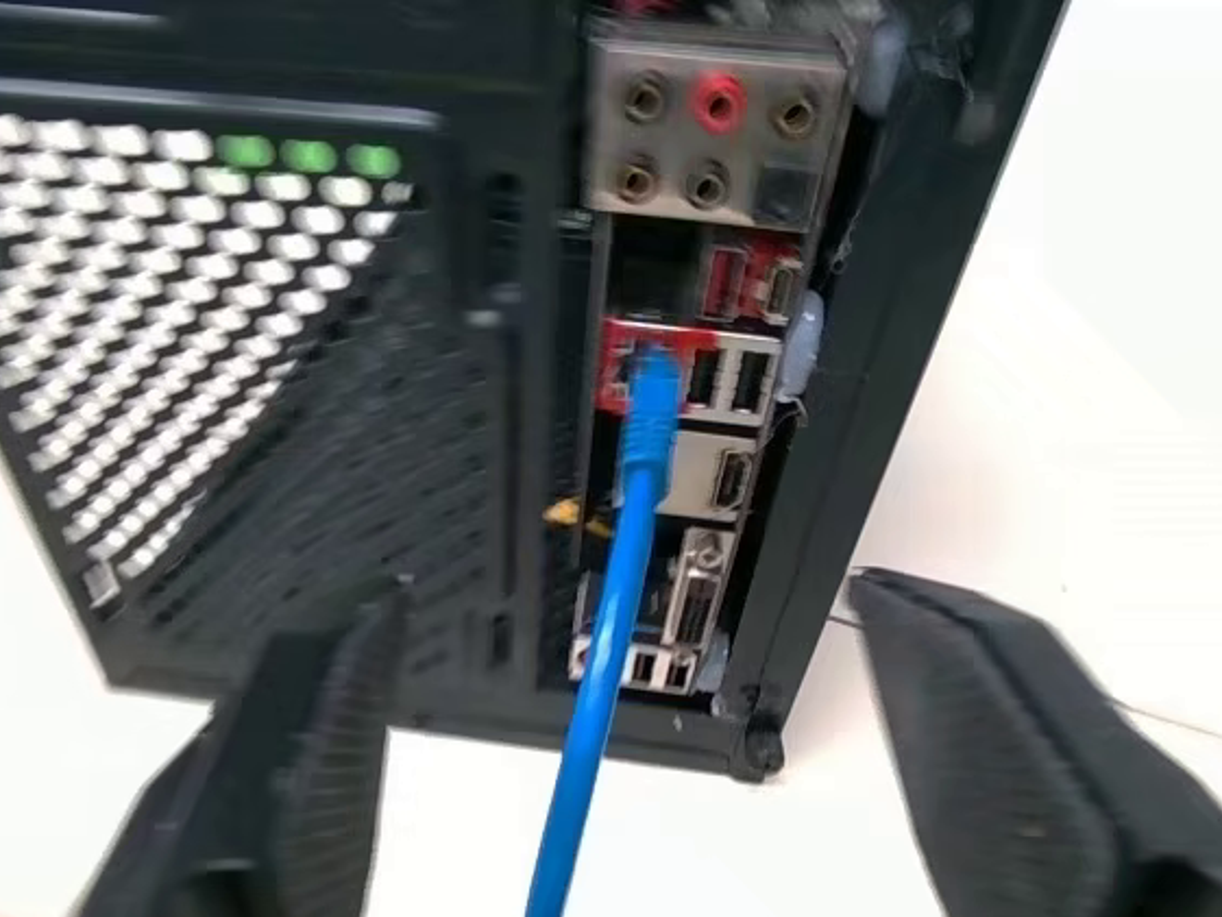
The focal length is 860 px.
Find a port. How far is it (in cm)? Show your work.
Position in the image: (726, 262)
Edge pixels: (717, 318), (729, 249)
Apparent span = √((729 - 717)² + (318 - 249)²) = 70 px
Actual span ≈ 1.2 cm
Depth = focal length × actual span / apparent span = 860 × 1.2 / 70 = 14.7 cm
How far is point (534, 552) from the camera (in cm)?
19.6
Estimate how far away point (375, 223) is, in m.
0.15
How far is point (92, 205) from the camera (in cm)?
15.2
